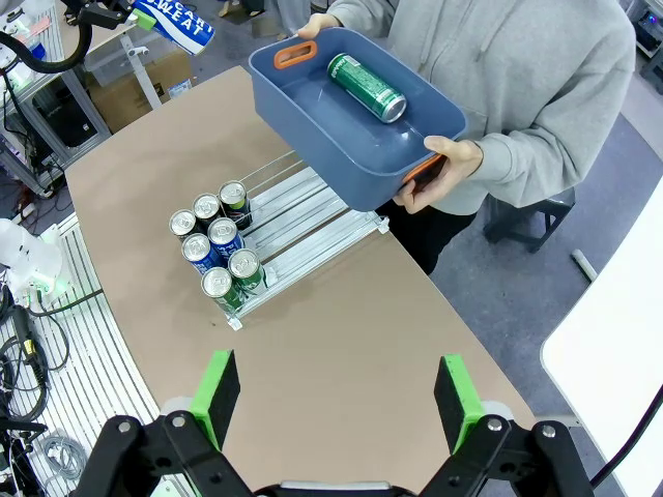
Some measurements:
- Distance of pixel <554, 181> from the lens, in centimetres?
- 53.1 centimetres
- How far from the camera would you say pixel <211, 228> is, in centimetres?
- 62.9 centimetres
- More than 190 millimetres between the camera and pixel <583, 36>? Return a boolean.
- true
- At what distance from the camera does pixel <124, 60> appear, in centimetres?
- 154.3 centimetres
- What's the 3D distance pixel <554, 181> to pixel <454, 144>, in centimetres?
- 23.8 centimetres
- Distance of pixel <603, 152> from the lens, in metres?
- 2.040 metres
